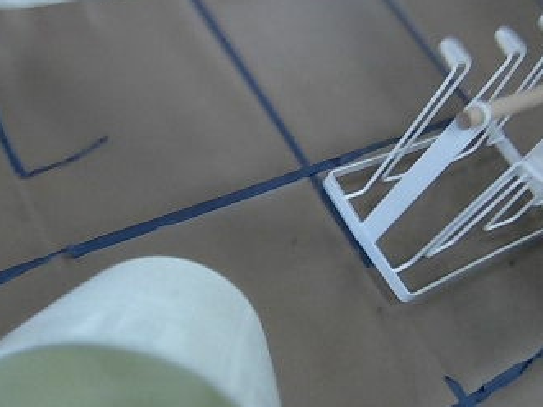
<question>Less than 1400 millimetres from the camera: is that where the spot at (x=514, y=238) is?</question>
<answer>Yes.</answer>
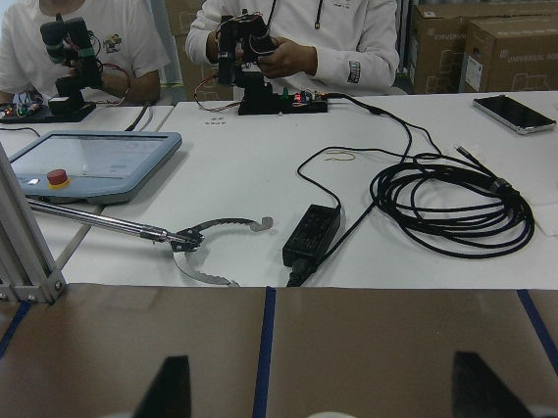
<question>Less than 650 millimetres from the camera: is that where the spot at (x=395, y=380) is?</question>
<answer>Yes.</answer>
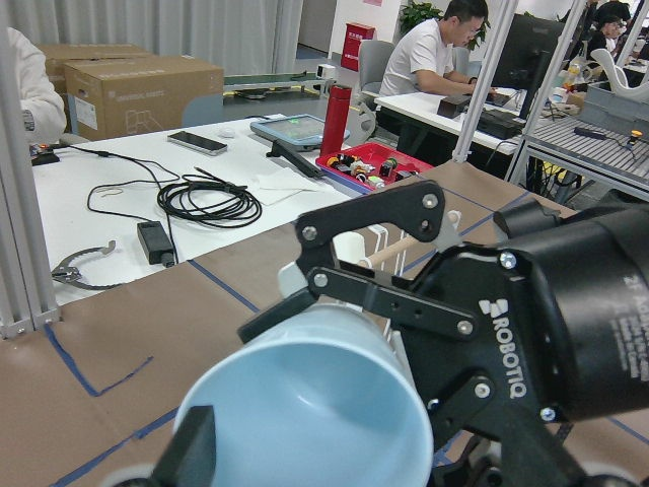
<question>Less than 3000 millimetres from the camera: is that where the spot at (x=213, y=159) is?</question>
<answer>Yes.</answer>
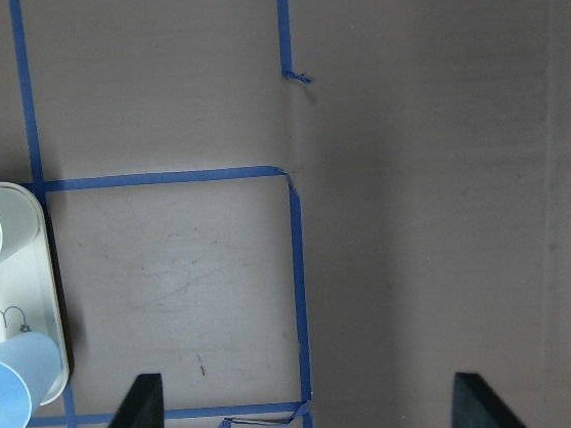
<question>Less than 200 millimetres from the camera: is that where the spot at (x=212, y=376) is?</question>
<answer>No.</answer>
